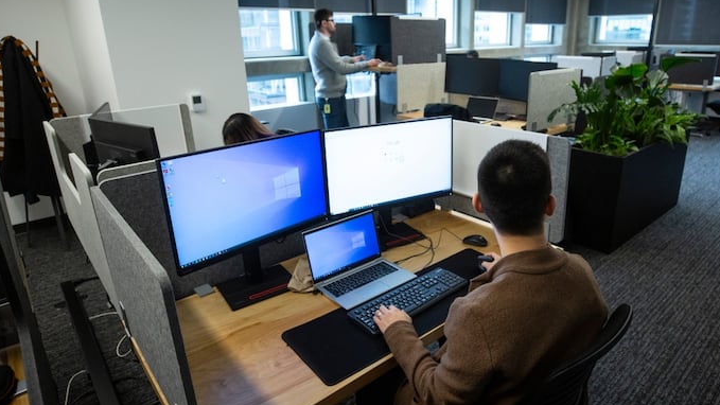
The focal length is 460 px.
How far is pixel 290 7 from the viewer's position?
4284 millimetres

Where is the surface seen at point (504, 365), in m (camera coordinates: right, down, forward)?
(0.25, 0.29, 0.82)

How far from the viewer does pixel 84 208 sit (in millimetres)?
1492

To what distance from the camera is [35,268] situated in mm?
2986

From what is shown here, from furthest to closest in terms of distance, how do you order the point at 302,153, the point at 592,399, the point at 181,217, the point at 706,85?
the point at 706,85
the point at 592,399
the point at 302,153
the point at 181,217

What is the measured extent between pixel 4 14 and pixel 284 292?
3425mm

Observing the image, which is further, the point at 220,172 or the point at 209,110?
the point at 209,110

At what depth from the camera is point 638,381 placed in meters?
1.88

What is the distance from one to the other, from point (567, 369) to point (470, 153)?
1.07m

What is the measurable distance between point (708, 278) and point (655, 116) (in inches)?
42.3

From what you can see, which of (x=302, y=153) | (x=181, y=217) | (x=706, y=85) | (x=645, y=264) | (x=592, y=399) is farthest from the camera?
(x=706, y=85)

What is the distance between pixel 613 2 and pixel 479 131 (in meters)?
7.18

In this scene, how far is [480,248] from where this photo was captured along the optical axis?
61.7 inches

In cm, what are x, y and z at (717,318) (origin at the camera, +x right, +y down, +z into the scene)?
(173, 56, 226)

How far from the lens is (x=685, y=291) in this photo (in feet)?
8.21

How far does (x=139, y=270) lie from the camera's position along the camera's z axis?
2.50ft

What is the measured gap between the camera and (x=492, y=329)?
82 centimetres

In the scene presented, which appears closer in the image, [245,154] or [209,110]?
[245,154]

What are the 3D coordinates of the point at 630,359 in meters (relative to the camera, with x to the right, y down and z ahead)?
(1.16, 0.68, 2.00)

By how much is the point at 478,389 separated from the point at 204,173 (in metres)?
0.79

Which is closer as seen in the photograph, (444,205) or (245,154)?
(245,154)

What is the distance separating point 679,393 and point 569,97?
254 centimetres

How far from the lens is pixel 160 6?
9.19 feet
